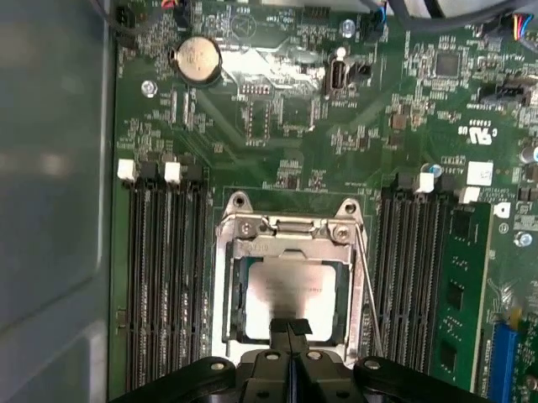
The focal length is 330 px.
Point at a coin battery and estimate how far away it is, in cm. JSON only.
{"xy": [195, 59], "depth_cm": 15.7}
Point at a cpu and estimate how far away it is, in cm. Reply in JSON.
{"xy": [290, 285], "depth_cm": 16.5}
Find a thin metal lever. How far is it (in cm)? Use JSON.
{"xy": [370, 293], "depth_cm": 17.2}
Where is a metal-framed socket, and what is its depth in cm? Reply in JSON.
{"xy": [226, 285], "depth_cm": 17.0}
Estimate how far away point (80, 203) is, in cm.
14.2
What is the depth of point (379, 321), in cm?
17.4
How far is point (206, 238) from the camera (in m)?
0.17
